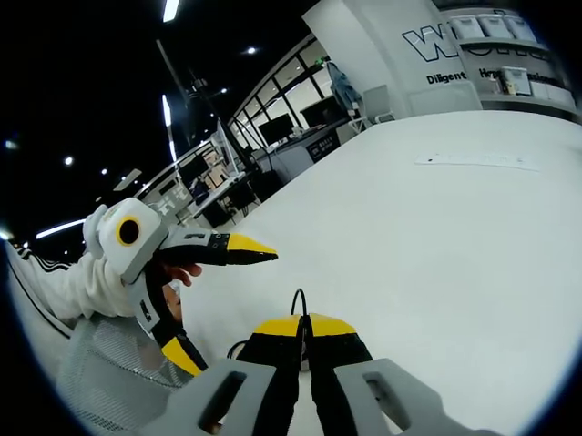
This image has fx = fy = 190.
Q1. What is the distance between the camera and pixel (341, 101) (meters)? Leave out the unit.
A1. 2.08

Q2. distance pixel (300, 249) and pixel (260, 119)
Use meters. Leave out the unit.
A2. 5.51

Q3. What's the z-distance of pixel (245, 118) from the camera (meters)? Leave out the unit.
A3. 5.21

